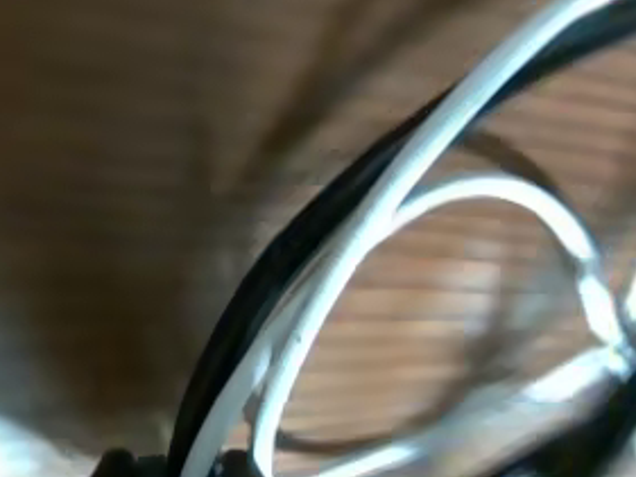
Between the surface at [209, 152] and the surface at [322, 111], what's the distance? approx. 1.4 centimeters
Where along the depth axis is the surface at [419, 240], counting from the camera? approx. 10.2 centimeters
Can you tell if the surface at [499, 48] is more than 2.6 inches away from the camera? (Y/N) Y
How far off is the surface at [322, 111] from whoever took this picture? approx. 8.2 centimeters
